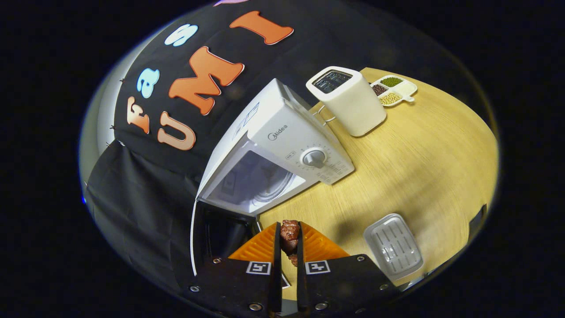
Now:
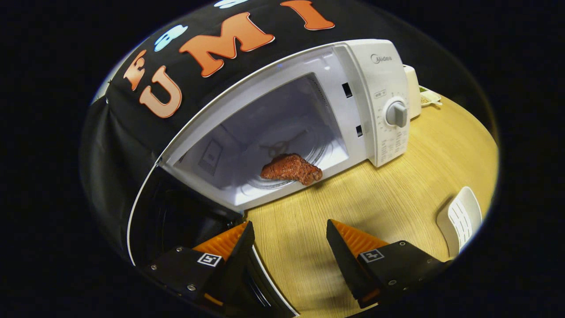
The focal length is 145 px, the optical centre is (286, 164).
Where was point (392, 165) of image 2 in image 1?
[344, 181]
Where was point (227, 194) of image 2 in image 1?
[243, 207]
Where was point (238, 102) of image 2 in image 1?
[223, 171]
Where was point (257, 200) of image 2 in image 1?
[262, 208]
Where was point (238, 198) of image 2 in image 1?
[251, 208]
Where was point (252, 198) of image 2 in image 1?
[258, 207]
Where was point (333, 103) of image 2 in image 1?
[271, 160]
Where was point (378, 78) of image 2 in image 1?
[282, 147]
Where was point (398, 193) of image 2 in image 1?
[345, 205]
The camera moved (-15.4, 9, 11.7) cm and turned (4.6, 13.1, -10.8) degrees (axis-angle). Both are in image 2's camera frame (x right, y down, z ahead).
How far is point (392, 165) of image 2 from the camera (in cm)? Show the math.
Match in image 1: (344, 181)
Lens distortion: too large to triangulate
Estimated depth ~ 22.1 cm
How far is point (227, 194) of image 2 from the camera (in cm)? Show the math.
Match in image 1: (243, 207)
Lens distortion: too large to triangulate
Estimated depth ~ 30.6 cm
